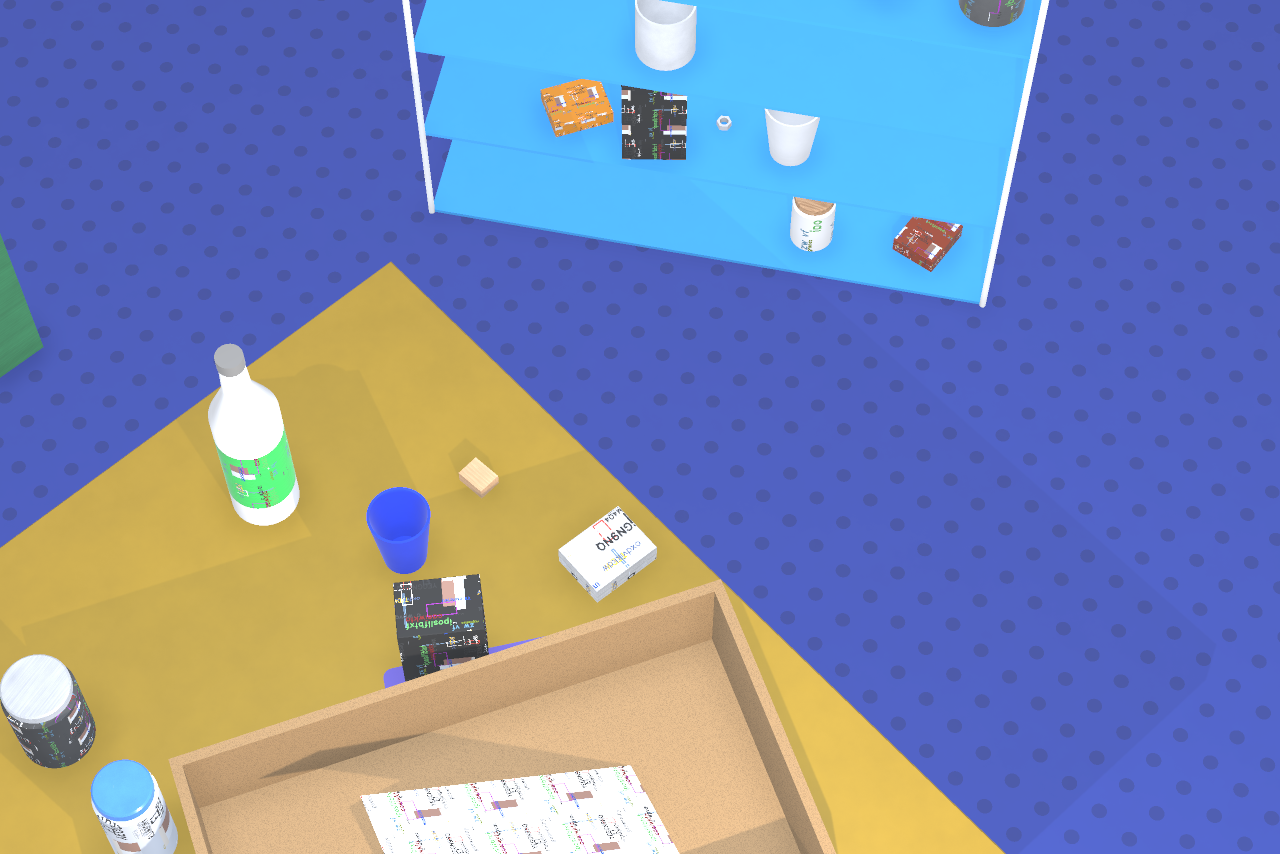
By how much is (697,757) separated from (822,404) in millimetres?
1168

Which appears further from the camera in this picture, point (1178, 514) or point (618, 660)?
point (1178, 514)

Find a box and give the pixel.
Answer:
(607, 554)

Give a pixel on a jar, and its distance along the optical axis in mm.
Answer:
(132, 810), 2586 mm

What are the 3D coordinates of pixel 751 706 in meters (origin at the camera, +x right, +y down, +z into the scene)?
(0.117, 0.293, 2.734)

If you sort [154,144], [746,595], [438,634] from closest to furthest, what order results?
[438,634]
[746,595]
[154,144]

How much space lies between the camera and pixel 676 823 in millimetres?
2735

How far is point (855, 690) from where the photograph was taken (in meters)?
3.62

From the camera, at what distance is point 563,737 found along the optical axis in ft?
9.13

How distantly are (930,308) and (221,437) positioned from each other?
1.49 m

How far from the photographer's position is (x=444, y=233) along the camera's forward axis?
4.01 meters

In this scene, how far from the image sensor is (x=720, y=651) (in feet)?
9.23

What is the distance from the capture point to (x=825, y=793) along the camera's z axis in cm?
275.4

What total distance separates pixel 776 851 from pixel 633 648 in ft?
0.87

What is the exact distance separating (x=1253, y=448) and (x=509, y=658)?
153.5 centimetres

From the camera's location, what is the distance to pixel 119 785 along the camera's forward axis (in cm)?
260.0

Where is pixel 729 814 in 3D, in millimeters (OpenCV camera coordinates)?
(94, 407, 2740)

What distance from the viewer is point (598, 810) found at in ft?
8.84

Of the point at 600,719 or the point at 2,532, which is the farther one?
the point at 2,532
